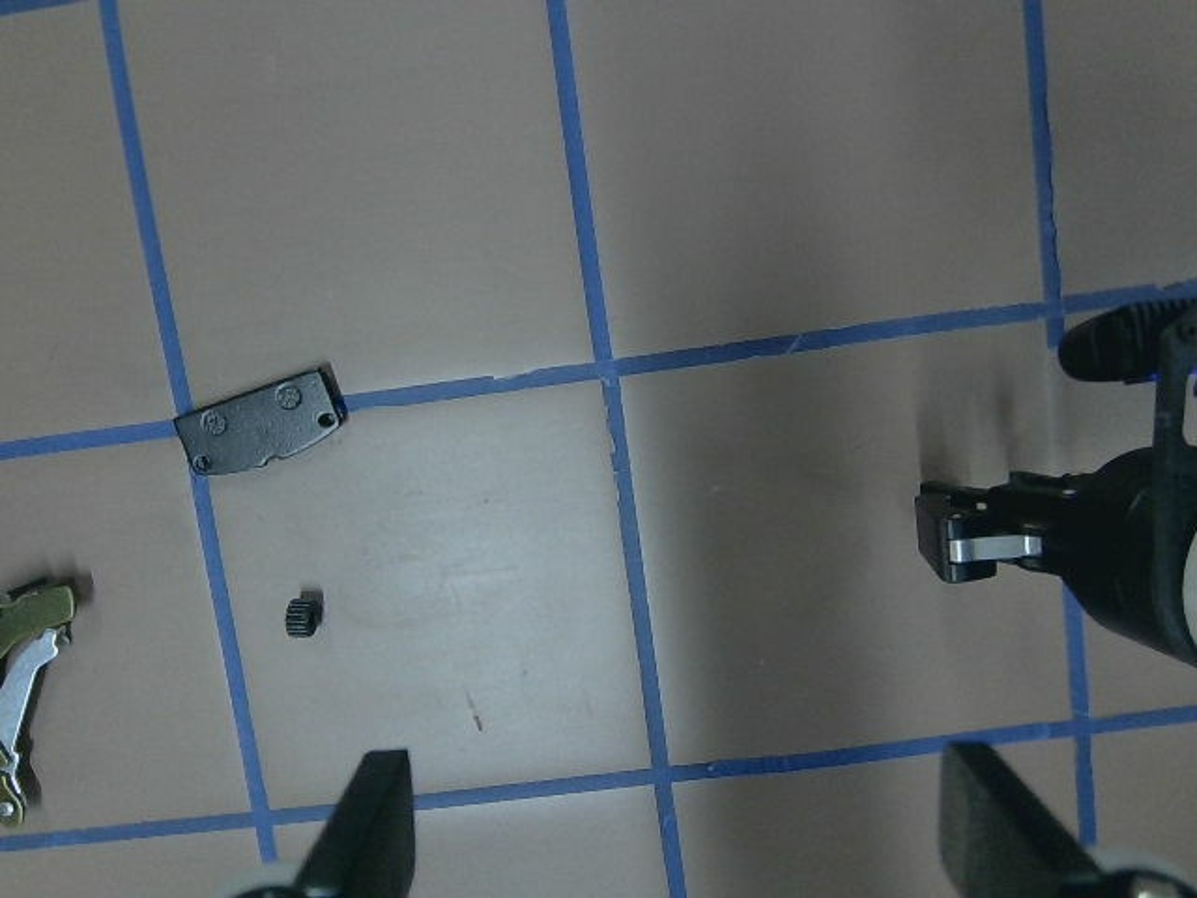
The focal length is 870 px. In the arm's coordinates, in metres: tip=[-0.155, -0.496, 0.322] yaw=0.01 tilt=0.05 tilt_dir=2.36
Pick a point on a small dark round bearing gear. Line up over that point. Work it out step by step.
Small dark round bearing gear: at (305, 612)
Spot straight below the gripper: (649, 506)
Gap right in the picture ≈ -0.195 m
Gap up in the picture ≈ -0.054 m
Picture right, in the arm's axes = (cos(yaw), sin(yaw)) = (cos(0.01), sin(0.01)) = (1.000, 0.010)
Picture up, in the arm's axes = (-sin(yaw), cos(yaw)) = (-0.010, 1.000)
Move = gap right × picture right + gap up × picture up = -0.195 × (1.000, 0.010) + (-0.054) × (-0.010, 1.000) = (-0.194, -0.056) m
Goal = tip + move = (-0.155, -0.496) + (-0.194, -0.056) = (-0.349, -0.552) m
Length of the move = √((-0.194)² + (-0.056)²) = 0.202 m
Lined up already (within 0.02 m)? 0.202 ≥ 0.02, so no
